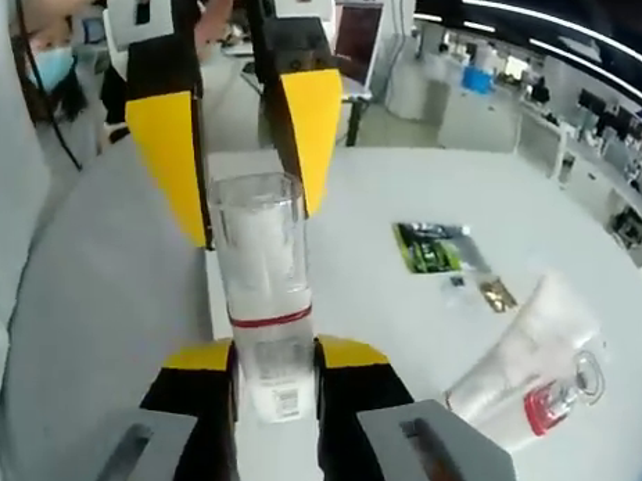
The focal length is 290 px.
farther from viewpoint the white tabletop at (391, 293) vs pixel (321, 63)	The white tabletop at (391, 293).
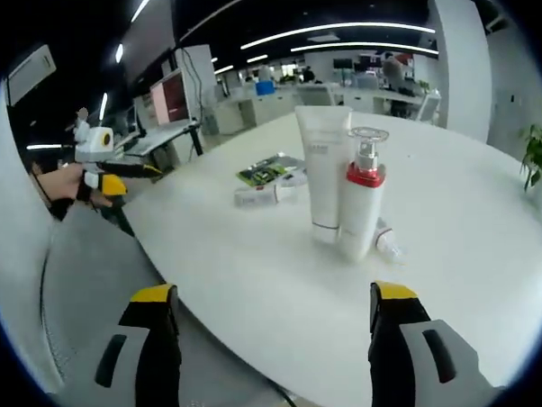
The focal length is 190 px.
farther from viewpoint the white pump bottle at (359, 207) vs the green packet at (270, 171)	The green packet.
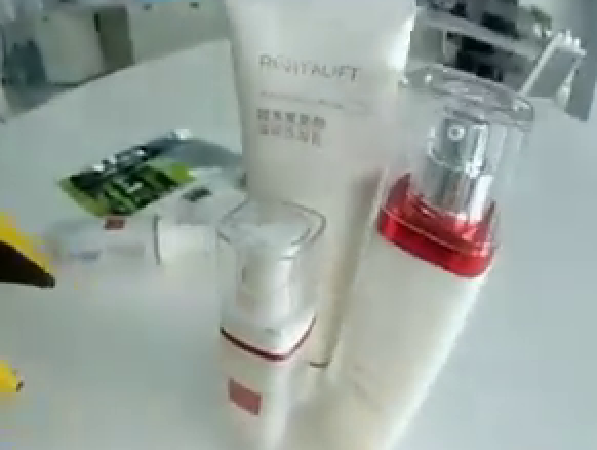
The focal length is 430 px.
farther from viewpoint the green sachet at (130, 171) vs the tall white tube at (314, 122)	The green sachet.
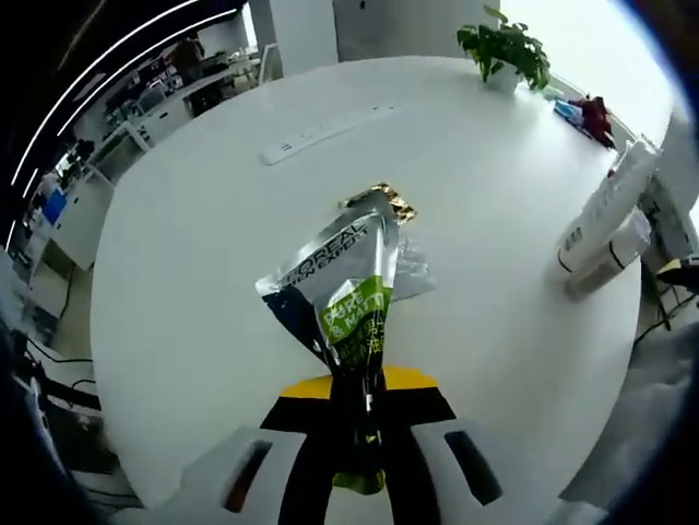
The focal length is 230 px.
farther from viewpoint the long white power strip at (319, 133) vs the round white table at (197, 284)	The long white power strip.
